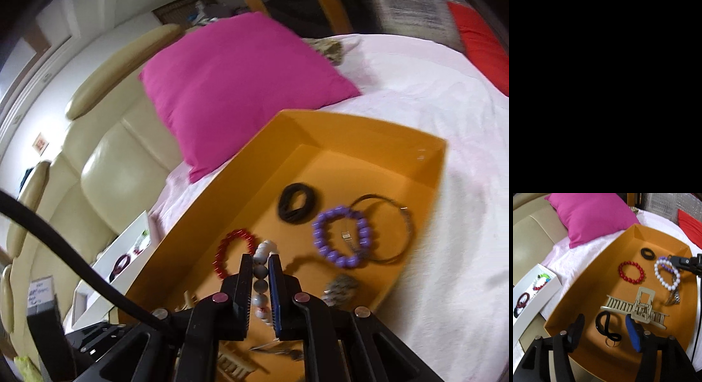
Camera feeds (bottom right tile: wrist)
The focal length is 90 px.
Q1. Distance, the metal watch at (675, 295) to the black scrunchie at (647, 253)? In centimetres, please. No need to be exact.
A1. 14 centimetres.

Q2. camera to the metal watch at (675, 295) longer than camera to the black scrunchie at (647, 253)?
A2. No.

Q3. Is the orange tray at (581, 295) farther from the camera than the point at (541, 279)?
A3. No.

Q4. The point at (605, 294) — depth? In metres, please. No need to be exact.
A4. 0.18 metres.

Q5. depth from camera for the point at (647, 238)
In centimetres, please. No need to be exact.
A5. 25 centimetres.

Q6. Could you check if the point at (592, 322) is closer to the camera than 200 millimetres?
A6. Yes.

